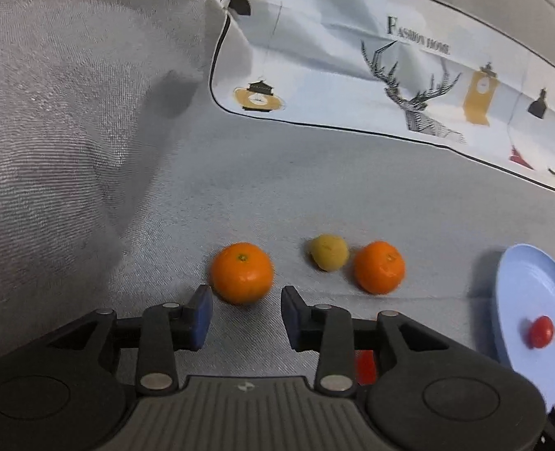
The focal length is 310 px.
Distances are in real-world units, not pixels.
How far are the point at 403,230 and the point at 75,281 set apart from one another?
0.256 meters

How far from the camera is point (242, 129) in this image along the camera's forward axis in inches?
11.70

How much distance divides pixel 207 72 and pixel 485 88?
0.475m

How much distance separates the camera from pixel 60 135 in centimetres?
8.7

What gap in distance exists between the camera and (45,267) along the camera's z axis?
0.272 feet

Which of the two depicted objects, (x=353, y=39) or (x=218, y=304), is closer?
(x=218, y=304)

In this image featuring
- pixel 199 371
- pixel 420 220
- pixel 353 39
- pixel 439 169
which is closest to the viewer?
pixel 199 371

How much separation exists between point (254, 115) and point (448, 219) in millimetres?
240

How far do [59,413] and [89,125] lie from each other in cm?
10.7

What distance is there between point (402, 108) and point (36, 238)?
0.462 metres

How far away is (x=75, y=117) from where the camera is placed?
0.096 m

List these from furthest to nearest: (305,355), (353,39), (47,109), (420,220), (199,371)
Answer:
(353,39)
(420,220)
(305,355)
(199,371)
(47,109)

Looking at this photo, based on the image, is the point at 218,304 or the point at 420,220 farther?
the point at 420,220

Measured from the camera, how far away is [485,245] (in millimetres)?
275

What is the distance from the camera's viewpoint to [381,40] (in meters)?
0.366

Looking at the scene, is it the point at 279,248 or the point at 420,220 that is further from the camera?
the point at 420,220

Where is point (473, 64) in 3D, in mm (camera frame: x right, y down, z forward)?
(340, -266, 384)

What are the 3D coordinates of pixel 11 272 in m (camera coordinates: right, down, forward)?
(-0.079, 0.015, 0.065)

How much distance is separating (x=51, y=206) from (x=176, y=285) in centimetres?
10.5

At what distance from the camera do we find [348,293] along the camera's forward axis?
0.705 ft

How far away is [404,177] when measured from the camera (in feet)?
1.012

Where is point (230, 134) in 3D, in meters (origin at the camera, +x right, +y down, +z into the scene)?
(-0.045, -0.089, 0.286)

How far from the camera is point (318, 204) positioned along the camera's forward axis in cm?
25.9
